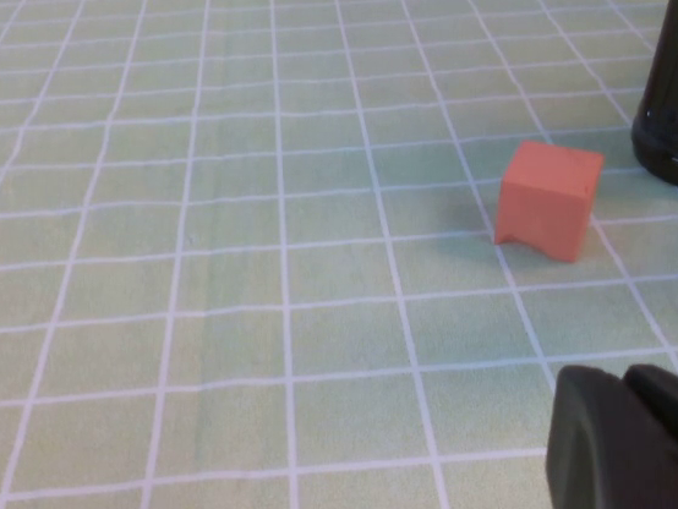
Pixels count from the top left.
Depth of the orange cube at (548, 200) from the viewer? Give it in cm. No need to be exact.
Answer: 31
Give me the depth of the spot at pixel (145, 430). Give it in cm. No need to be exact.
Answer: 26
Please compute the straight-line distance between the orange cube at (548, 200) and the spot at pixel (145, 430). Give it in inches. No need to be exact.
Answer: 7
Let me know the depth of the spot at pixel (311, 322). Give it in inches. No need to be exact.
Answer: 12
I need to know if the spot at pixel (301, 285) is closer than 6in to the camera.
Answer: Nope.
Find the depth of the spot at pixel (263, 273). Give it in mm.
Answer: 324
